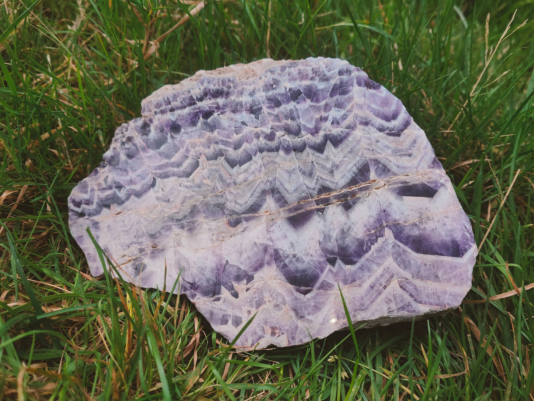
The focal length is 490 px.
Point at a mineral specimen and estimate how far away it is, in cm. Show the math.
Location: (280, 202)
Edges: (78, 183), (472, 235)
Apparent span = sqrt((472 - 78)^2 + (235 - 183)^2) = 397 px
Physical span ≈ 23.5 cm
Distance = focal length * physical span / apparent span = 490 * 23.5 / 397 = 29.0 cm
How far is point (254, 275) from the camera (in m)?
0.28
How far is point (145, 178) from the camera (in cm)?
30.4
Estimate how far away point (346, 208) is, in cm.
28.0
